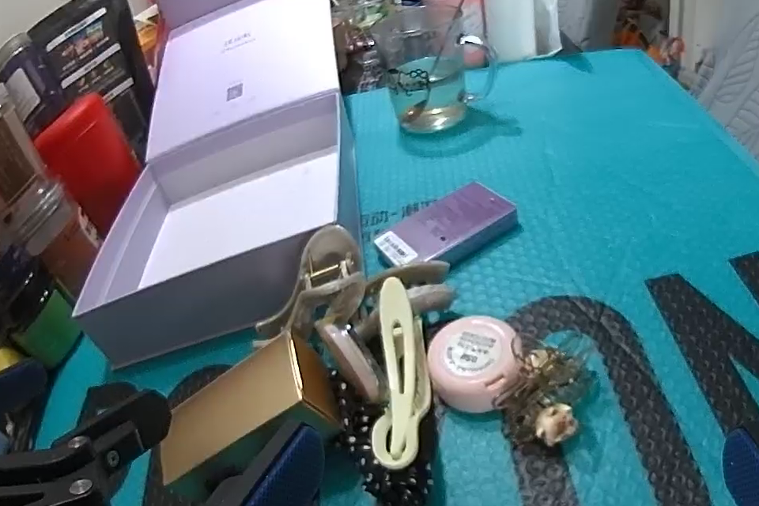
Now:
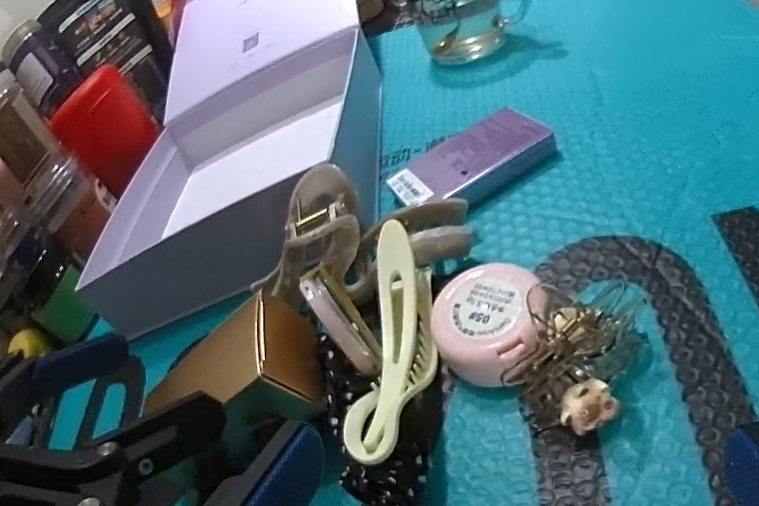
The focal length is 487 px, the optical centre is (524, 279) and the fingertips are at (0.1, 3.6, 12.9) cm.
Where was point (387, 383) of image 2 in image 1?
[397, 409]
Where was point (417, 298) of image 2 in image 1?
[415, 342]
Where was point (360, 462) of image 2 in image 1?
[385, 468]
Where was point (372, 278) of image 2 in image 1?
[374, 324]
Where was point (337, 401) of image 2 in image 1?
[353, 423]
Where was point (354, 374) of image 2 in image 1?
[364, 402]
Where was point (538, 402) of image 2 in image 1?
[515, 423]
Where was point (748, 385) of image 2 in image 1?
[674, 409]
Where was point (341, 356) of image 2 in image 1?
[352, 388]
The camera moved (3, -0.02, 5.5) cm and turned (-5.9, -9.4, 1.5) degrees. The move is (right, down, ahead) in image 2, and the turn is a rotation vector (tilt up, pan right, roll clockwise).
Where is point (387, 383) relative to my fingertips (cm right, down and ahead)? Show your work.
In image 1: (397, 409)
Lens distortion: small
With the camera's turn undone = (397, 409) rotated by (5.9, 9.4, -1.5) degrees = (484, 356)
Parallax in x = 484 - 387 = 97 px
Pixels from centre = 484 - 524 = -40 px
Depth = (focal length · move right - pixels from centre · move ahead) / parallax = (487 · 3 - (-40) · 5.5) / 97 = (1461 - (-220)) / 97 = 1681 / 97 = 17.3 cm
Right of the camera ≈ -5.1 cm
Down from the camera ≈ 3.9 cm
From the fingertips = (right, down, depth) - fingertips = (-5.1, 3.9, 17.3) - (0.1, 3.6, 12.9) = (-5.2, 0.3, 4.4) cm
Between the fingers? no
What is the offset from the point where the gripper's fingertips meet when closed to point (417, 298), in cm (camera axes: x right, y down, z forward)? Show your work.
In image 1: (415, 342)
Lens distortion: small
With the camera's turn undone = (415, 342) rotated by (5.9, 9.4, -1.5) degrees = (498, 292)
Parallax in x = 498 - 417 = 81 px
Pixels from centre = 498 - 524 = -26 px
Depth = (focal length · move right - pixels from centre · move ahead) / parallax = (487 · 3 - (-26) · 5.5) / 81 = (1461 - (-143)) / 81 = 1604 / 81 = 19.8 cm
Right of the camera = (x - centre x) · depth / focal length = (417 - 524) · 19.8 / 487 = -4.4 cm
Down from the camera = (y - centre y) · depth / focal length = (298 - 279) · 19.8 / 487 = 0.8 cm
From the fingertips = (right, down, depth) - fingertips = (-4.4, 0.8, 19.8) - (0.1, 3.6, 12.9) = (-4.5, -2.8, 6.9) cm
Between the fingers? no
